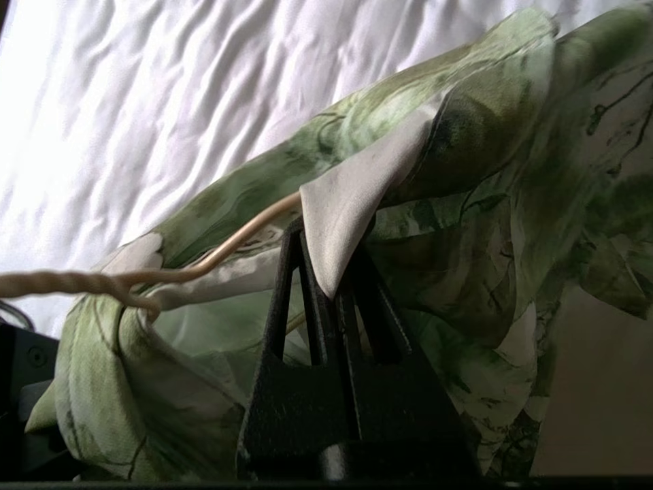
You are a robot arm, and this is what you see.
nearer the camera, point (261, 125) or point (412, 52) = Point (412, 52).
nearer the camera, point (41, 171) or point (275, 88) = Point (275, 88).
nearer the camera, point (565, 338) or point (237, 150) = Point (565, 338).
